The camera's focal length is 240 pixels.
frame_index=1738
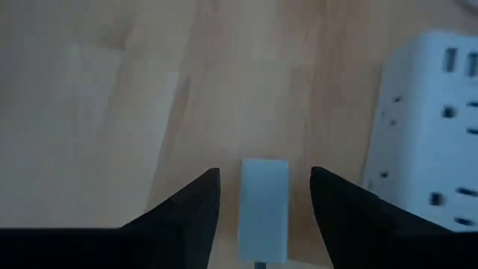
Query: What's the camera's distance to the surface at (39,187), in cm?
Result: 15.0 cm
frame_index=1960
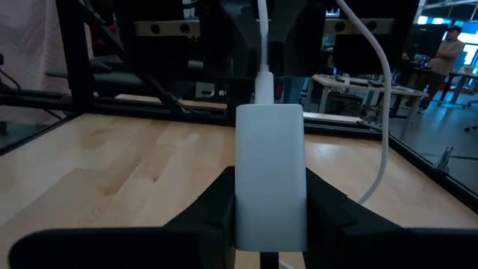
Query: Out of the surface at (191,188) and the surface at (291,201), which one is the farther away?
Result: The surface at (191,188)
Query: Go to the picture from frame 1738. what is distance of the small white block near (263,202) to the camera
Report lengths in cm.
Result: 10.8 cm
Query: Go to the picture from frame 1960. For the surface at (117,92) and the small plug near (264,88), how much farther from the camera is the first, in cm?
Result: 71.4 cm
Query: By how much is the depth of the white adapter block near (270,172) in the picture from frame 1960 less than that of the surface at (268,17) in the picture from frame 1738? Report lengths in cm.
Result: 8.1 cm
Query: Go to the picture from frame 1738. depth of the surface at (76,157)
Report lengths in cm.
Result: 15.2 cm
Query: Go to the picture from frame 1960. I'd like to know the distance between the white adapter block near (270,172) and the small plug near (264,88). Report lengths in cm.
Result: 3.3 cm
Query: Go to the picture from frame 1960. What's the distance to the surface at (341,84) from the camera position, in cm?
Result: 236.0 cm
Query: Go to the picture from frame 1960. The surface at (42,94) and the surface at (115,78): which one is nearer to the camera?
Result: The surface at (42,94)
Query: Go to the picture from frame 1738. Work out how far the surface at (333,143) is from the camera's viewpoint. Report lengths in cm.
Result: 14.7 cm
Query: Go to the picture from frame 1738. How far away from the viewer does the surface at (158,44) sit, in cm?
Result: 16.3 cm
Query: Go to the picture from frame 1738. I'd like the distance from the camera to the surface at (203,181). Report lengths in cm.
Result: 8.9 cm
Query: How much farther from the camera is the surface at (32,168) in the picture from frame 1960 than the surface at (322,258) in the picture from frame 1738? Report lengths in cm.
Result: 19.9 cm
